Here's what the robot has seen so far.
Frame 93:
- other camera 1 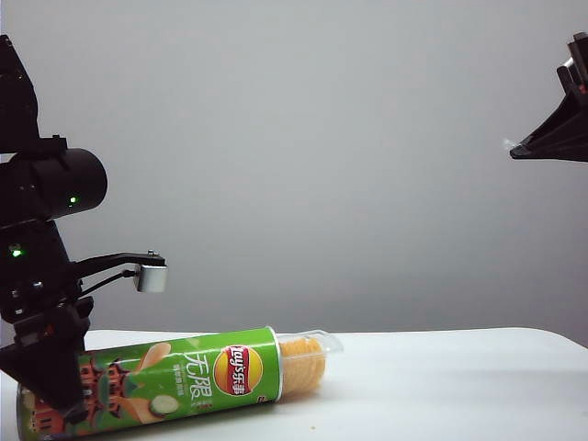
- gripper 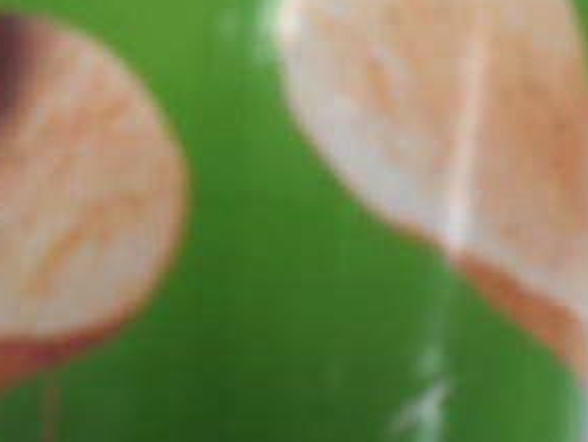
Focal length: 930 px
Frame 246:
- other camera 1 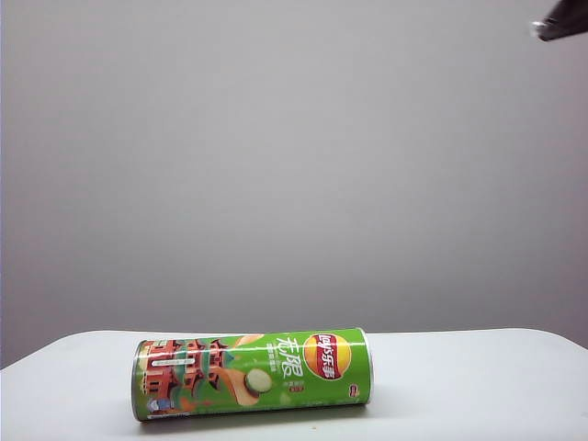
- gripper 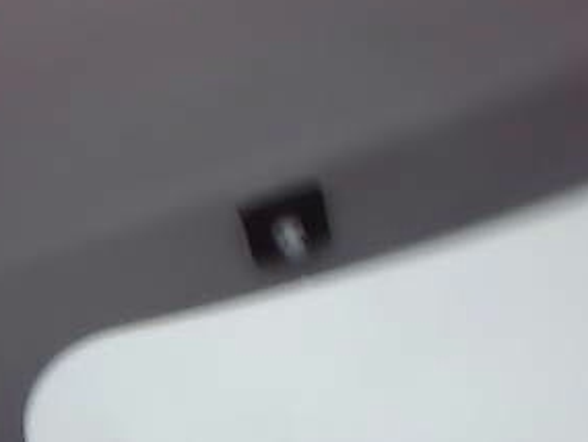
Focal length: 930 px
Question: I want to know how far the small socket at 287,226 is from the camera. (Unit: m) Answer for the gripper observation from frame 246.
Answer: 1.007 meters

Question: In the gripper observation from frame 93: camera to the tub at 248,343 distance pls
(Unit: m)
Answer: 0.063 meters

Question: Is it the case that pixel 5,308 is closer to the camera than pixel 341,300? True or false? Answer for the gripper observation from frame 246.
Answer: false

